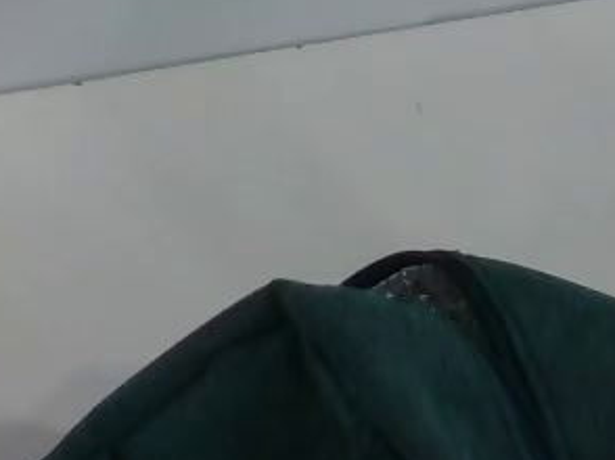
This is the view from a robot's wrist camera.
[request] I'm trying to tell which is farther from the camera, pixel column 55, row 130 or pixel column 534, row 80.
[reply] pixel column 534, row 80
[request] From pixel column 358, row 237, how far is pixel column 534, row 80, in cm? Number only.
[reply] 20.8
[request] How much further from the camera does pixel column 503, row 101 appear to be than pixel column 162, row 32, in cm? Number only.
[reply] 15.5
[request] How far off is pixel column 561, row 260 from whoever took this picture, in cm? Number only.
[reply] 58.5
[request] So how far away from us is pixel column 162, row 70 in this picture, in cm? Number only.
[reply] 51.8
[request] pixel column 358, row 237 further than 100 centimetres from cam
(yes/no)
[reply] No.
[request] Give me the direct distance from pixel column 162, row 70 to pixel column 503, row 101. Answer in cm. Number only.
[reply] 20.5
